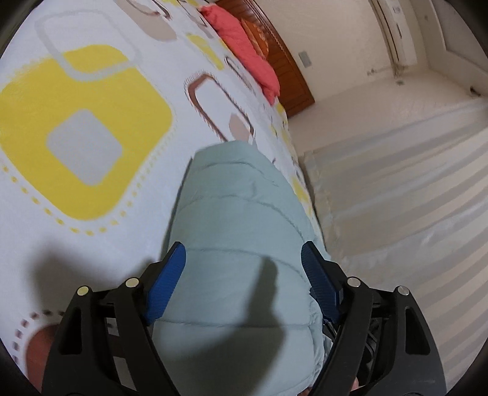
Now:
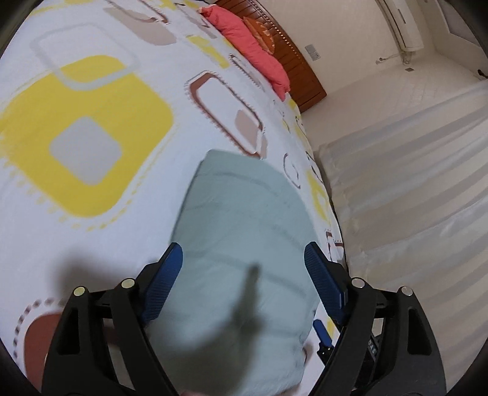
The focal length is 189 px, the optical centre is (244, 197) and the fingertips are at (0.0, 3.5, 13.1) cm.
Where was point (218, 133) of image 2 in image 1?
[214, 136]
